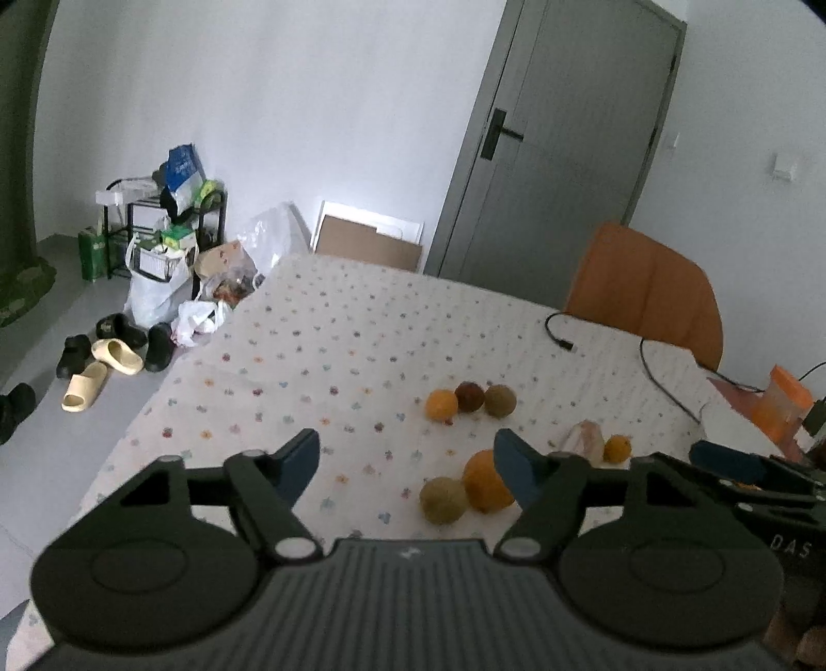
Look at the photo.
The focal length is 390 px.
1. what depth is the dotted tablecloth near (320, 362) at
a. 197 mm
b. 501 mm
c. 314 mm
c
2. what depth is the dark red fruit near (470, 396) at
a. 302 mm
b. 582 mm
a
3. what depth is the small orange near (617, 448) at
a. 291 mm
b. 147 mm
a
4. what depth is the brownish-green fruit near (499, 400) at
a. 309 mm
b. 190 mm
a
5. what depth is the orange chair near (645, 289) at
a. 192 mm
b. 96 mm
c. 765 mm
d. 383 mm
c
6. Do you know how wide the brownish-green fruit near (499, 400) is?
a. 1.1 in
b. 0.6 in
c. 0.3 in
a
